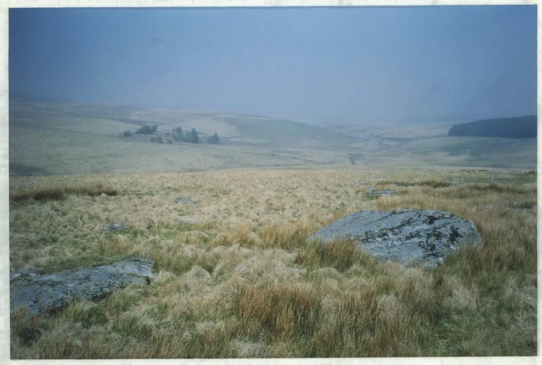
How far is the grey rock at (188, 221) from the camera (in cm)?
556.6
